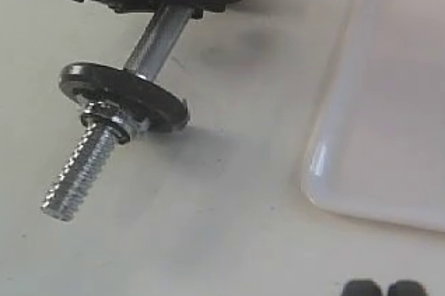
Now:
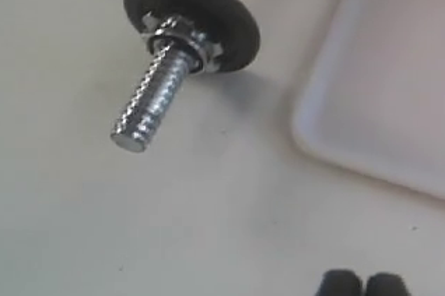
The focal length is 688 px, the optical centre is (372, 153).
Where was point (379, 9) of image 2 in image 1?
[373, 62]
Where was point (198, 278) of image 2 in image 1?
out of view
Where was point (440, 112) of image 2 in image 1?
[442, 151]
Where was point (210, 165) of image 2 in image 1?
[232, 232]
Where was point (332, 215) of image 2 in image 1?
[352, 264]
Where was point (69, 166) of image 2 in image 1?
[102, 252]
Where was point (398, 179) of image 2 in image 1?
[410, 220]
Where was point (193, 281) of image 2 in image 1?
out of view
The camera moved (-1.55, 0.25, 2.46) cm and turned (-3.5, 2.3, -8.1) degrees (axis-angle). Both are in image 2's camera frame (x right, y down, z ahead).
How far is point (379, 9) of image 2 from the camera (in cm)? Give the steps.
In image 1: (373, 62)
Lens distortion: small
With the camera's turn undone = (373, 62) rotated by (3.5, -2.3, 8.1) degrees = (361, 18)
Disparity in x = 361 - 379 = -18 px
Pixels from centre = 361 - 372 = -11 px
Depth = (focal length × move right - pixels from centre × move ahead) / disparity = (688 × (-1.55) - (-11) × 2.46) / (-18) = (-1066.4 - (-27.06)) / (-18) = -1039.34 / (-18) = 57.7 cm
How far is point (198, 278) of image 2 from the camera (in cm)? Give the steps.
In image 1: out of view, so can't triangulate
Depth by eye ≈ 44.6 cm
